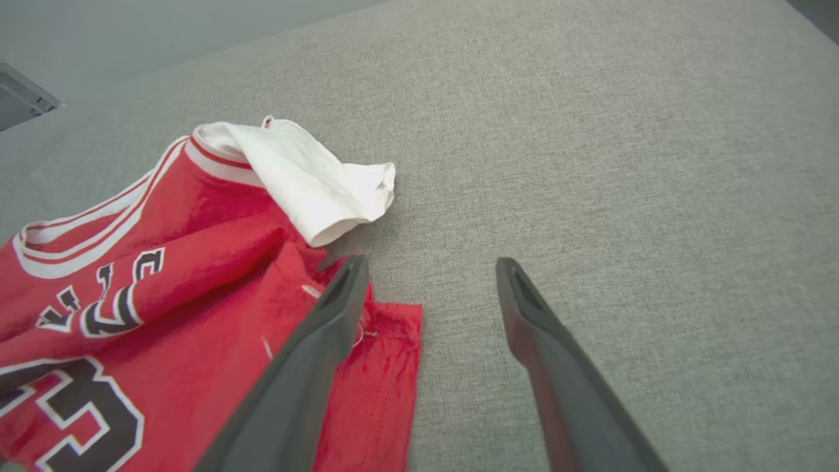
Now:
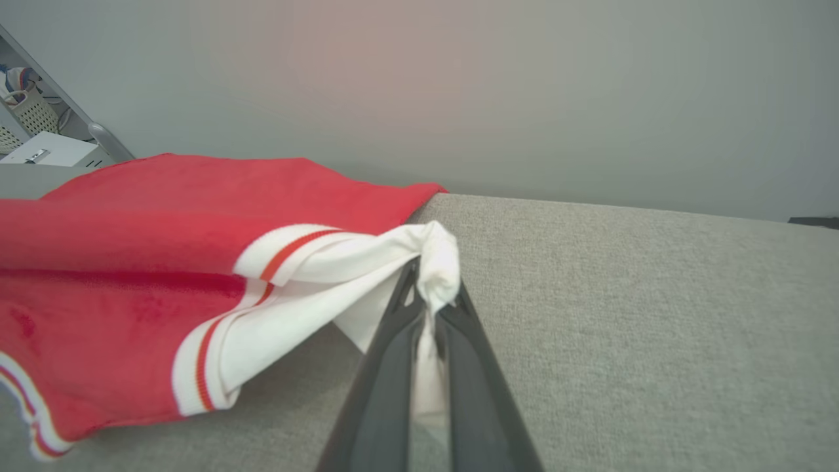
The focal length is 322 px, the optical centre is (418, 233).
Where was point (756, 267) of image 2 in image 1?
out of view
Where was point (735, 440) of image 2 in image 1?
[503, 31]
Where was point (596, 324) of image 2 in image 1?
[433, 16]
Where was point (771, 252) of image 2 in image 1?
out of view
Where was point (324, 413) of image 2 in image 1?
[291, 87]
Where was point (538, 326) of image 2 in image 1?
[400, 26]
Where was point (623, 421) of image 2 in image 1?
[442, 42]
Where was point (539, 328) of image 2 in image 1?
[400, 27]
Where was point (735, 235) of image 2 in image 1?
out of view
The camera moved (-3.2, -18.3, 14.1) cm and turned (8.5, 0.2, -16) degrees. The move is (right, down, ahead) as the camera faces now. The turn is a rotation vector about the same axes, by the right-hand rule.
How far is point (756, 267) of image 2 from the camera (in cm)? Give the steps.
In image 1: out of view, so can't triangulate
Estimated depth ≈ 18.5 cm
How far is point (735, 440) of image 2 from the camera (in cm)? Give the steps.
In image 1: (503, 31)
Lens distortion: too large to triangulate
Estimated depth ≈ 12.7 cm
